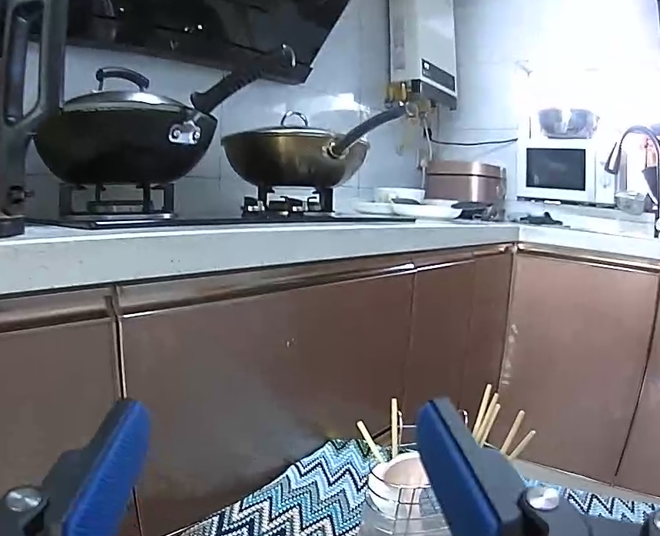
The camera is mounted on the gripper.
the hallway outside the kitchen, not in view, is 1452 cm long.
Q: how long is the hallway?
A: 1452 cm
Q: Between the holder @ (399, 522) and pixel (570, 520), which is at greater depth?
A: The holder @ (399, 522)
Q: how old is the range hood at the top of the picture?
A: there's no way to tell its age from the photo.
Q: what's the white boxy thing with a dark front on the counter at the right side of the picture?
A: it looks like a white microwave.
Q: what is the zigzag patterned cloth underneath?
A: the container with wooden sticks
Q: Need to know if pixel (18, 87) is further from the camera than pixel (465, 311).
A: No
